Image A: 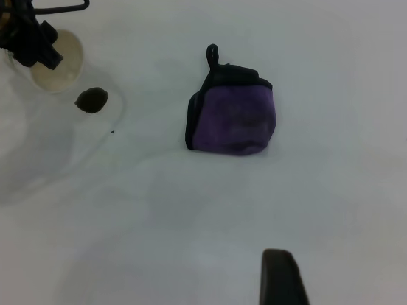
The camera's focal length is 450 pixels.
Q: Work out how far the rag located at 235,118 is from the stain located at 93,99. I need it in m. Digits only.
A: 0.201
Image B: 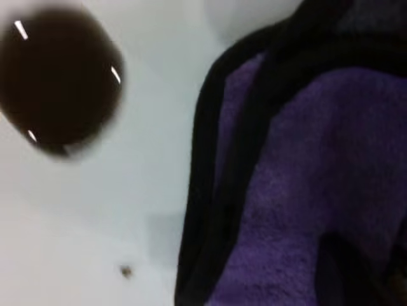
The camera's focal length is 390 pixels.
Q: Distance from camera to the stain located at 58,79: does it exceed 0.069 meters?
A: Yes.
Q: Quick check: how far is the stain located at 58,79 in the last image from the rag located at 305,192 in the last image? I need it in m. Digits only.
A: 0.092
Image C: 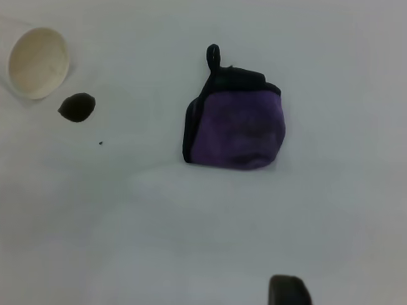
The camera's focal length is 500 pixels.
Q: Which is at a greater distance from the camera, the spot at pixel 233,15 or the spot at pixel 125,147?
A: spot at pixel 233,15
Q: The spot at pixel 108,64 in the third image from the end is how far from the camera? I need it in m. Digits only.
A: 0.647
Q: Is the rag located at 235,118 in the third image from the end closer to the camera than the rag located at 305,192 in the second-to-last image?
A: No.
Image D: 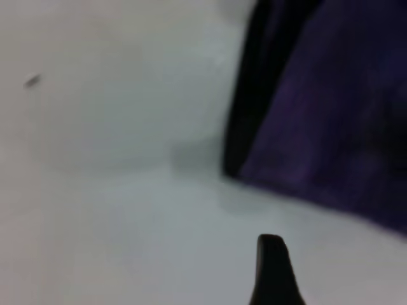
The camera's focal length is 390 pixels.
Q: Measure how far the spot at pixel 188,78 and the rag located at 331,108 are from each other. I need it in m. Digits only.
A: 0.071
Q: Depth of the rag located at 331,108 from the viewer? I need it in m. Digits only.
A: 0.181
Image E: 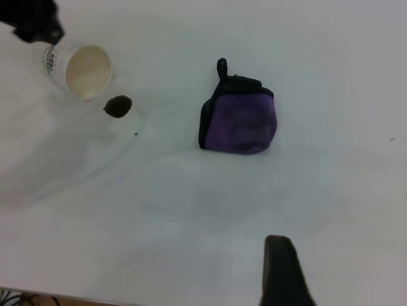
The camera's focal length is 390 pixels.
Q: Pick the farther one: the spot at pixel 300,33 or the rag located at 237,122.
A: spot at pixel 300,33
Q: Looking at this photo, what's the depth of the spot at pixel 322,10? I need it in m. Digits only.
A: 0.688
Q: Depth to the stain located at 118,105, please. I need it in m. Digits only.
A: 0.619
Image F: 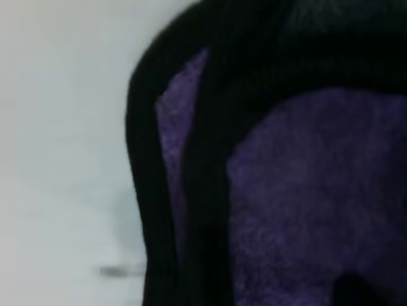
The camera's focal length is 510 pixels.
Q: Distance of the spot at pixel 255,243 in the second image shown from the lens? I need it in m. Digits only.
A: 0.132
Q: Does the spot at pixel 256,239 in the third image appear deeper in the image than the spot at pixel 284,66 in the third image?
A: No.
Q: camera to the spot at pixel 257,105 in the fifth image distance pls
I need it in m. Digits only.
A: 0.569
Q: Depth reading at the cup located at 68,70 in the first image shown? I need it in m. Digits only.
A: 0.608
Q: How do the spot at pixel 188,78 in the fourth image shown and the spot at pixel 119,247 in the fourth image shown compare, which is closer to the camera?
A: spot at pixel 188,78 in the fourth image shown
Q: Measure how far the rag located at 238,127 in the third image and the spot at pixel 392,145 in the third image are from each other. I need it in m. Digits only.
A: 0.167
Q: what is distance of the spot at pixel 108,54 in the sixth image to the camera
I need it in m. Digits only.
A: 0.111
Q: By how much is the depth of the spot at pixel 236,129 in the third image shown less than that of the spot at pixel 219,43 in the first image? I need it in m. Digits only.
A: 0.092
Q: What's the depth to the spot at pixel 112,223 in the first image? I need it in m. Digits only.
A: 0.517
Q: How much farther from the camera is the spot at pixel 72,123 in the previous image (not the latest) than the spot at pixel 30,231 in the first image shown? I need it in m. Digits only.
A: 0.090
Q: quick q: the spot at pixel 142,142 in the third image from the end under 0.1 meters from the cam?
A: No.
